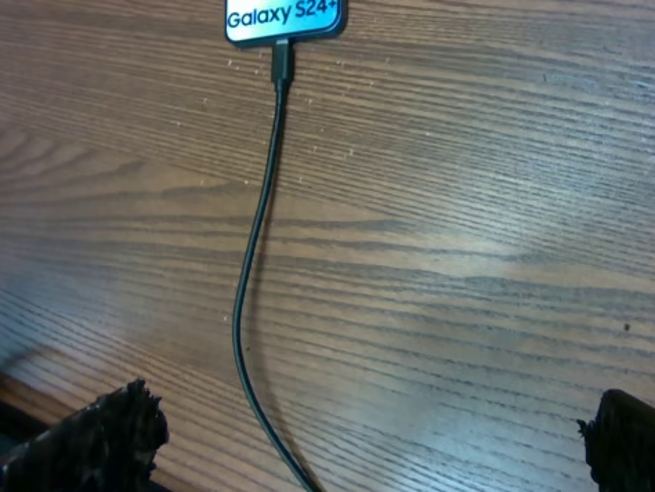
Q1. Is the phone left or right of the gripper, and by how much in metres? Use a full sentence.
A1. I need to move sideways to line up with the phone, and the move is 0.069 metres to the left.

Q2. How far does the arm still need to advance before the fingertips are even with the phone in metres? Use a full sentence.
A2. The phone lies ahead of the gripper tips, along the gripper axis, by 0.208 metres.

